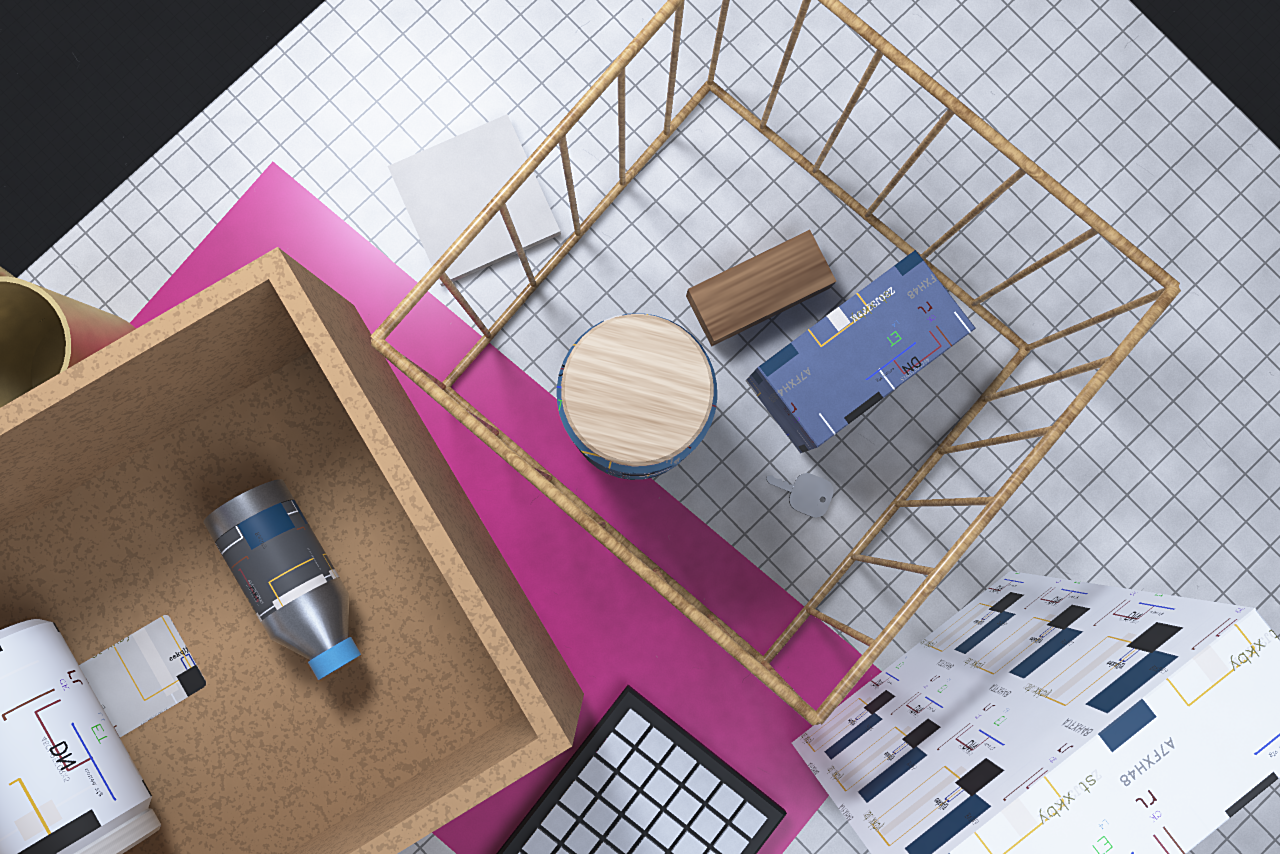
How far from the camera would you say the block seen at x=760, y=287 is?
=> 75.0 centimeters
Is the jar seen at x=636, y=395 farther from the camera than the card seen at x=143, y=675? Yes or no?
=> no
Between the jar seen at x=636, y=395 and the tile seen at x=462, y=191, how far is it?
=> 23.8 centimeters
100 centimeters — is the tile seen at x=462, y=191 closer than that to the camera? Yes or no?
=> yes
How far off is the block seen at x=760, y=287 from the card seen at x=143, y=675?
=> 47.4 centimeters
Now find how far the surface at x=801, y=309 is from the surface at x=827, y=128.
=> 12.6 centimeters
Where along the depth axis is the surface at x=865, y=540, counting from the camera?
=> 75.7 centimeters
